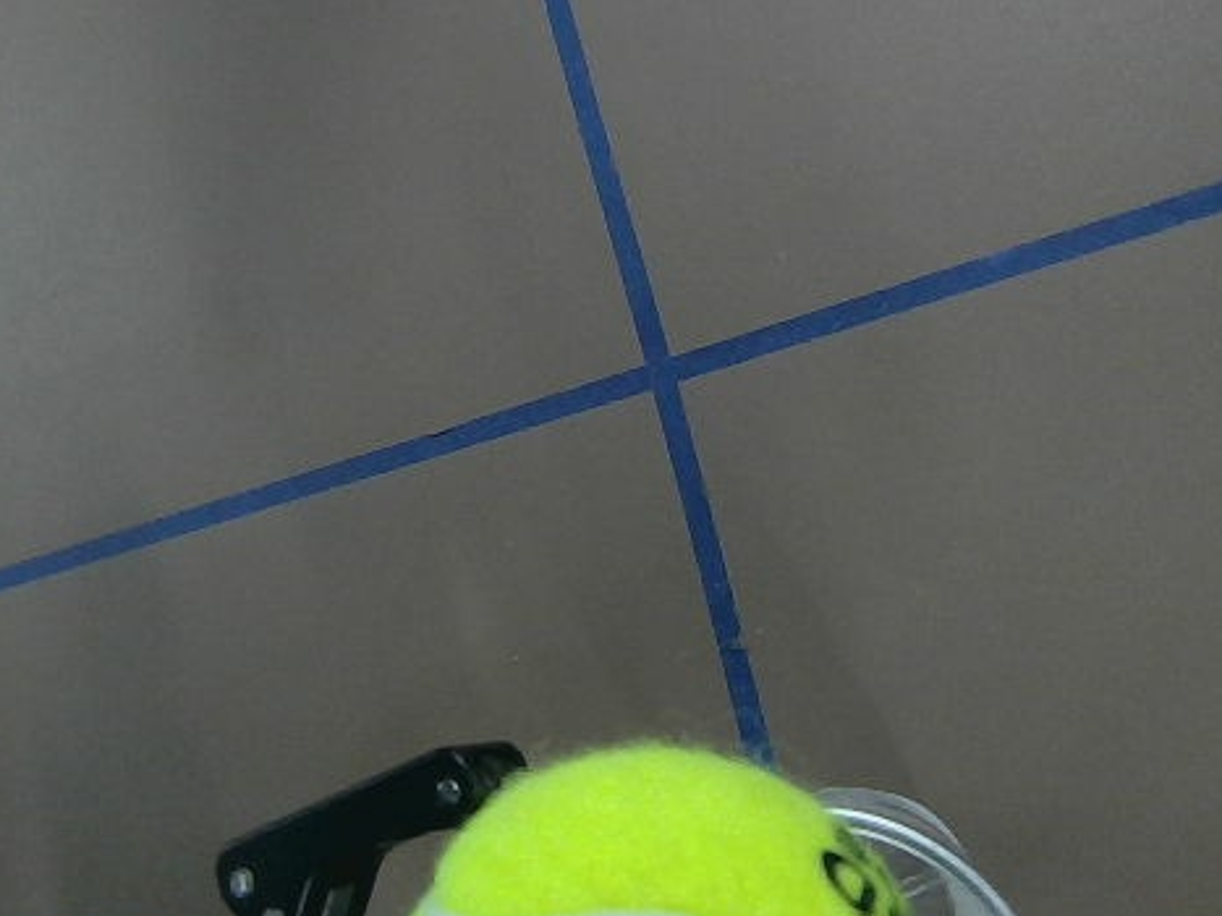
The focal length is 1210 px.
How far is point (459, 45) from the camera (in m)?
0.50
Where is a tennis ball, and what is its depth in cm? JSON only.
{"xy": [639, 880], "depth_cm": 14.2}
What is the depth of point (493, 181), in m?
0.49
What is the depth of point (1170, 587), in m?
0.39
